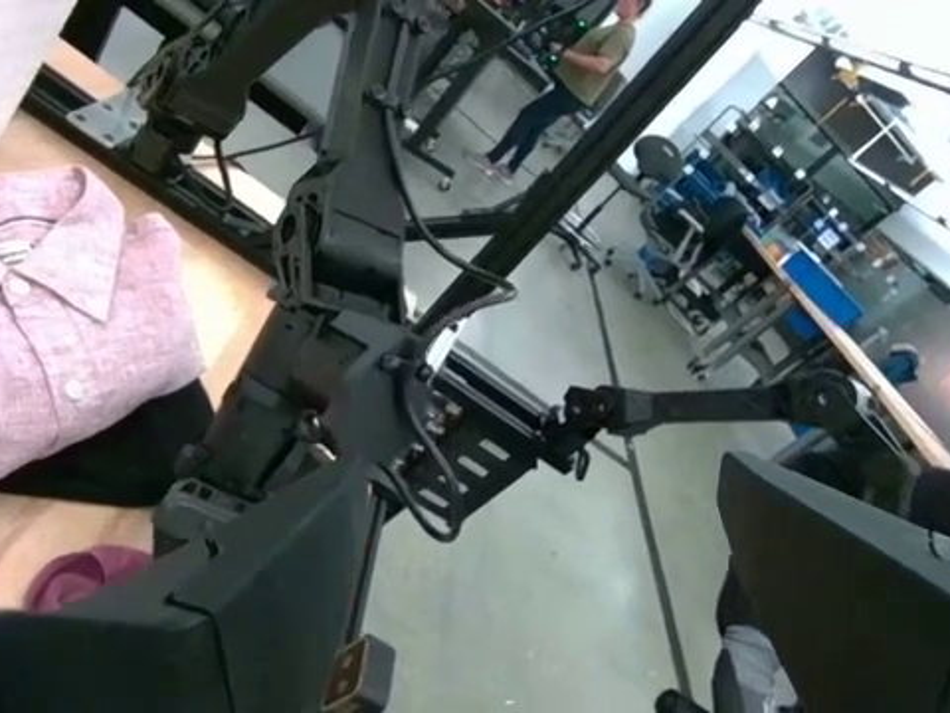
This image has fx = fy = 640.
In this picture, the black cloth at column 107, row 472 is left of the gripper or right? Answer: left
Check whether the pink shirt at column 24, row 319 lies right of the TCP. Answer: no
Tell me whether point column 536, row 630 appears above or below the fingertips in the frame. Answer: below
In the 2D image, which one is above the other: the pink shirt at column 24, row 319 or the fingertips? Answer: the pink shirt at column 24, row 319
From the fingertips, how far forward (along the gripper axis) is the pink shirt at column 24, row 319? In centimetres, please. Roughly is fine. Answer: 29 centimetres
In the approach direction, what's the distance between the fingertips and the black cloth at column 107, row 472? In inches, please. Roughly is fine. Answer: 11 inches
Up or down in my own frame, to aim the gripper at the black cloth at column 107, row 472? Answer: down
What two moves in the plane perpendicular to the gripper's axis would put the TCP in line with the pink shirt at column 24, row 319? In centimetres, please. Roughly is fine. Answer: left: 30 centimetres, then down: 6 centimetres
